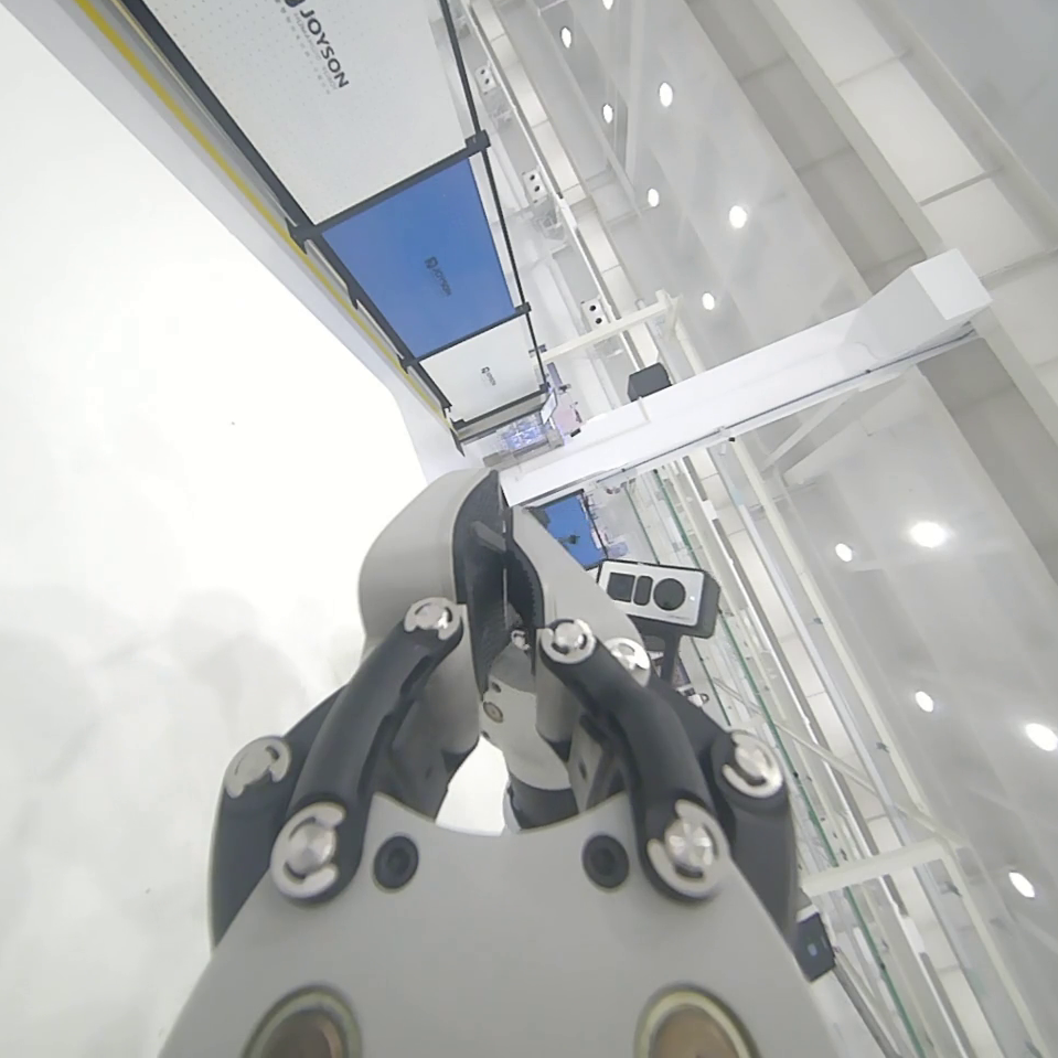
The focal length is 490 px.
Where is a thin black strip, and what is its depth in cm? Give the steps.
Position in the image: (478, 141)
Edges: (294, 238), (488, 137)
Apparent size = sqrt((488 - 294)**2 + (238 - 137)**2) = 219 px
Actual size ~ 81.9 cm
Distance from the camera = focal length * actual size / apparent size = 490 * 81.9 / 219 = 183.2 cm
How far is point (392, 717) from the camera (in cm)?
7.8
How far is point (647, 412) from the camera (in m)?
3.355
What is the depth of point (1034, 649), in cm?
288.8
